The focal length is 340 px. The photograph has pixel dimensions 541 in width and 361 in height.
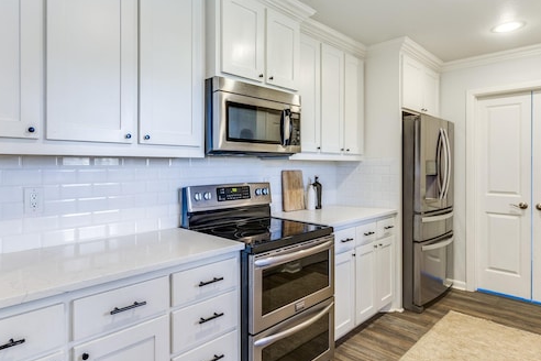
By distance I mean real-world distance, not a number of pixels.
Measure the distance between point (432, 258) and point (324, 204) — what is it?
1.14 m

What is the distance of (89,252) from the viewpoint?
1.54 m

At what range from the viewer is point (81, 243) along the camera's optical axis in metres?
1.70

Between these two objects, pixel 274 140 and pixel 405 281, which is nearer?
pixel 274 140

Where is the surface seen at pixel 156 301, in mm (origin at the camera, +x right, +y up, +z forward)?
(-481, -504, 1428)

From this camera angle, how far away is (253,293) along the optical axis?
5.84 feet

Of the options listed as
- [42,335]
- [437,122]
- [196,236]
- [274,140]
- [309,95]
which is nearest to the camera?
[42,335]

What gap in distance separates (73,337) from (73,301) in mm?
130

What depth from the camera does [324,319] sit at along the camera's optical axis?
229 centimetres

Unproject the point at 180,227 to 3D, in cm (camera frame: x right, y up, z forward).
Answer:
(-58, -30, 217)

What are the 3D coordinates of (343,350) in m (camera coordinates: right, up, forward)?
(0.53, -1.24, 2.55)

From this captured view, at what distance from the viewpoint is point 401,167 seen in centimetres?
320

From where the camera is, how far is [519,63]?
136 inches

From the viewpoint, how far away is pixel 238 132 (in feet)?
6.76

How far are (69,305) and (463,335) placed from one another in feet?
9.46

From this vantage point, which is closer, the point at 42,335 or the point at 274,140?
the point at 42,335

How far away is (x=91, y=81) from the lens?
150 centimetres

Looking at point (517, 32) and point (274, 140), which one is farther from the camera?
point (517, 32)

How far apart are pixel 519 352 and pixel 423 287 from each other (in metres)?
0.80

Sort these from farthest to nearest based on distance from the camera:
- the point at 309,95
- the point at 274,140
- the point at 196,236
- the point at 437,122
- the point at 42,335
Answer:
the point at 437,122
the point at 309,95
the point at 274,140
the point at 196,236
the point at 42,335

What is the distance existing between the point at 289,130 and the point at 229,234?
34.0 inches

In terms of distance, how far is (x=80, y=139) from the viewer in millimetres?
1475

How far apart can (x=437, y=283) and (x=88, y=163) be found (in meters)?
3.29
